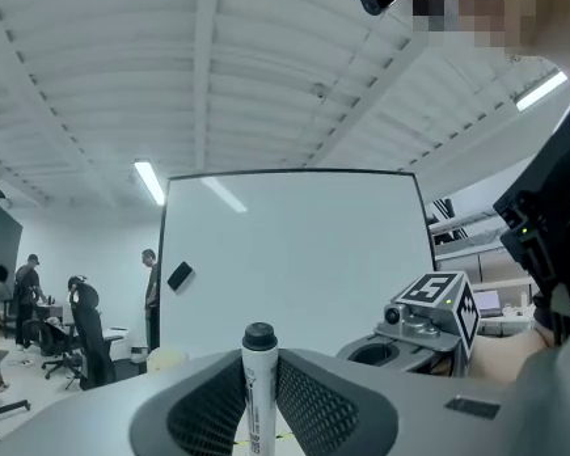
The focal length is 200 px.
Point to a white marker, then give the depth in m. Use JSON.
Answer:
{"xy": [261, 422], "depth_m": 0.086}

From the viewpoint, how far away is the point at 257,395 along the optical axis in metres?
0.085

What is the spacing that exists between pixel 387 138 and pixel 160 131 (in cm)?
274.3

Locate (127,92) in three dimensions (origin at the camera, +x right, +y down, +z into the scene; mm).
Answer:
(-1390, -1307, 1318)

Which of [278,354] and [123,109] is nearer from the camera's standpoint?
[278,354]

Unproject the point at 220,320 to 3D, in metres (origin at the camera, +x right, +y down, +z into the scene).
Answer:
(-0.232, 0.338, 0.649)

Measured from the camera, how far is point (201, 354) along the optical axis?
60.3 centimetres

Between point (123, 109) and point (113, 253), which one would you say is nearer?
point (123, 109)

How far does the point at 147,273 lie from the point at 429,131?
480.0 cm

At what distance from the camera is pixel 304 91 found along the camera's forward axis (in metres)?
1.703

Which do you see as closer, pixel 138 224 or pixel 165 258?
pixel 165 258

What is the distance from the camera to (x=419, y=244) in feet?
2.640

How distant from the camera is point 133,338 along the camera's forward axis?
8.178 feet

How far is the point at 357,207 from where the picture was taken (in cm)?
82.6

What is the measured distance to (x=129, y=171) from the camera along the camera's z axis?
243.6cm

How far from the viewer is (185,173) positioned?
2.782 m

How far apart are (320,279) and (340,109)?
6.364 feet

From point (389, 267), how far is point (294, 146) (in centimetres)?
212.0
